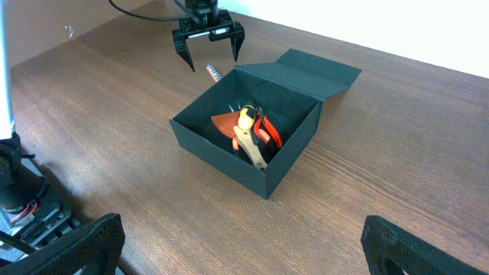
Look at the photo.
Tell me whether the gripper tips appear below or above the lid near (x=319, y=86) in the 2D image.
below
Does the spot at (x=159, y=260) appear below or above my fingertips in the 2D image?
below
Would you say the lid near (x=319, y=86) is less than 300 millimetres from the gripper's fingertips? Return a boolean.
false
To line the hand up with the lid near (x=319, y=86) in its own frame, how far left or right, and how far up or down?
right 147 millimetres, then down 40 millimetres
